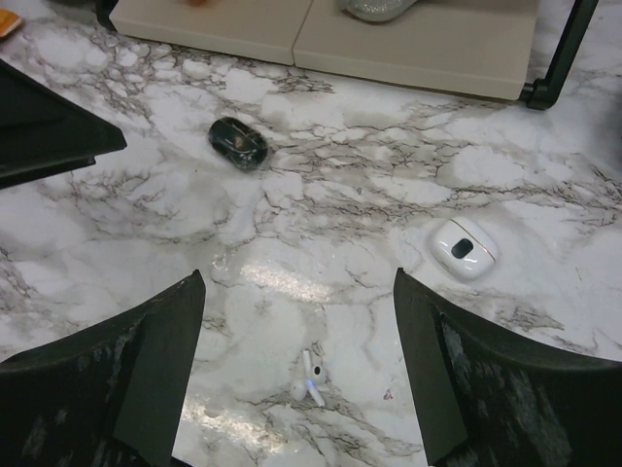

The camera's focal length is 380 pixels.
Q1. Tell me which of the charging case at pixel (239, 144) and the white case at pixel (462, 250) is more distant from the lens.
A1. the charging case

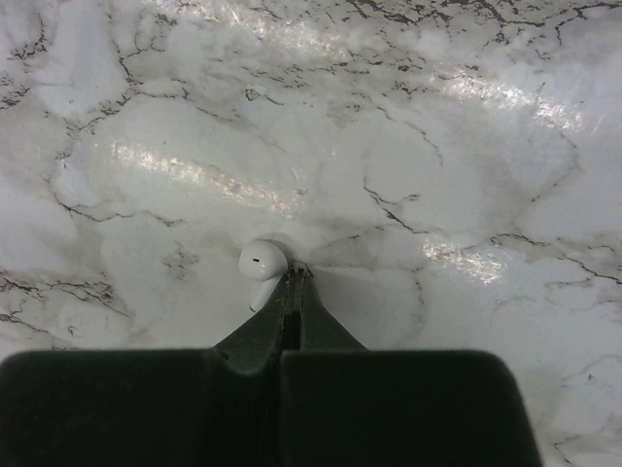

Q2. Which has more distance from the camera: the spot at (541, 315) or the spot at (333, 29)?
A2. the spot at (541, 315)

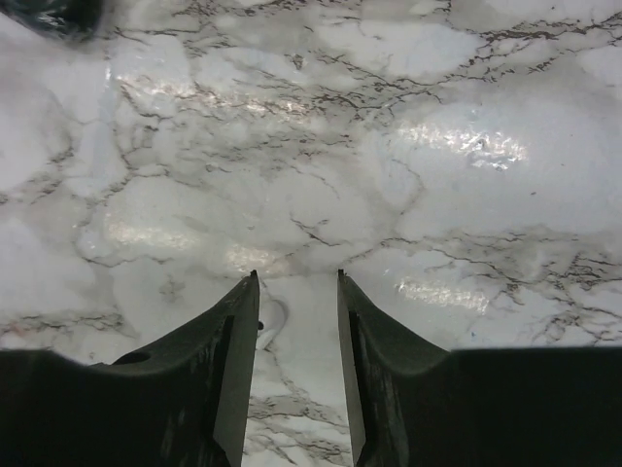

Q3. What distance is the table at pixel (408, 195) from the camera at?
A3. 195 mm

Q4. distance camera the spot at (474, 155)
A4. 189 mm

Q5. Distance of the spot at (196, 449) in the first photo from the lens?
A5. 315 mm

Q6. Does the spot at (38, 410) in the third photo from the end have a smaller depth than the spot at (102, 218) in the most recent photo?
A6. yep

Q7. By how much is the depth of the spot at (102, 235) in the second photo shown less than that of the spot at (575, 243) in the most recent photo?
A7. 33 mm

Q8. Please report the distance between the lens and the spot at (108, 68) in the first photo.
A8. 455 mm

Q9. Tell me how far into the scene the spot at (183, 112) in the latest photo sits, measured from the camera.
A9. 198 mm

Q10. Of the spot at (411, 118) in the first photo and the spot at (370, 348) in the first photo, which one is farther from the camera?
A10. the spot at (411, 118) in the first photo

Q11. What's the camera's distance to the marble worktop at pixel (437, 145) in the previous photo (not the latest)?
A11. 129 mm

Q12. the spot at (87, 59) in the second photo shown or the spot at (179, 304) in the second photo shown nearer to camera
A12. the spot at (87, 59) in the second photo shown

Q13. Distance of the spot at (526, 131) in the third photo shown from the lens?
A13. 184 mm

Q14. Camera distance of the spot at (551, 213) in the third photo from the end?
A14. 341 mm

